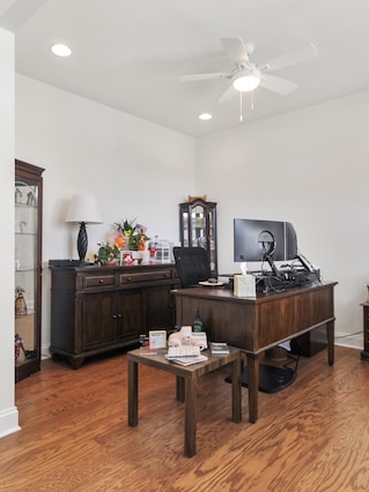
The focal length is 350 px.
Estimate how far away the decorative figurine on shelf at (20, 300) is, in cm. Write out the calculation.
Edge pixels: (20, 286), (20, 315)
Physical size: about 25.4 cm
Apparent size = 315 - 286 = 29 px
Distance = focal length * physical size / apparent size = 350 * 25.4 / 29 = 306.6 cm
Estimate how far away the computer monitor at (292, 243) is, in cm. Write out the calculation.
Edge pixels: (289, 222), (292, 259)
Physical size: about 34.9 cm
Apparent size = sqrt((292 - 289)^2 + (259 - 222)^2) = 37 px
Distance = focal length * physical size / apparent size = 350 * 34.9 / 37 = 330.1 cm
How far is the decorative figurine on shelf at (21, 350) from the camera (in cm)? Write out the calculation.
Edge pixels: (18, 333), (19, 363)
Physical size: about 26.4 cm
Apparent size = sqrt((19 - 18)^2 + (363 - 333)^2) = 30 px
Distance = focal length * physical size / apparent size = 350 * 26.4 / 30 = 308.0 cm
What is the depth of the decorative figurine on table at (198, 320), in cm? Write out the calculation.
Edge pixels: (198, 309), (198, 332)
Physical size: about 16.0 cm
Apparent size = 332 - 309 = 23 px
Distance = focal length * physical size / apparent size = 350 * 16.0 / 23 = 243.5 cm
